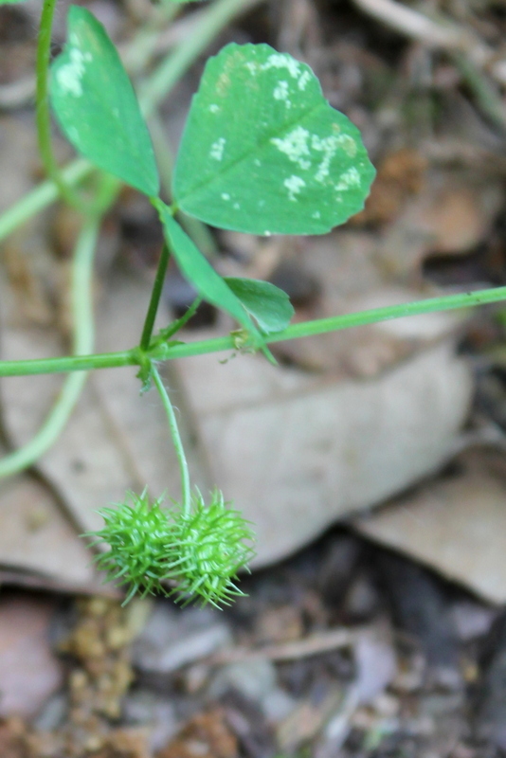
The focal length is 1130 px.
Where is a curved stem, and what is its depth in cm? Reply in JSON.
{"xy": [174, 440], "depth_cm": 7.9}
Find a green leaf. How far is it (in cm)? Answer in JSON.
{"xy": [268, 148], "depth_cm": 8.1}
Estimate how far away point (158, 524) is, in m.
0.079
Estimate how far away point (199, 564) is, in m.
0.078
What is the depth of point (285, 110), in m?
0.080
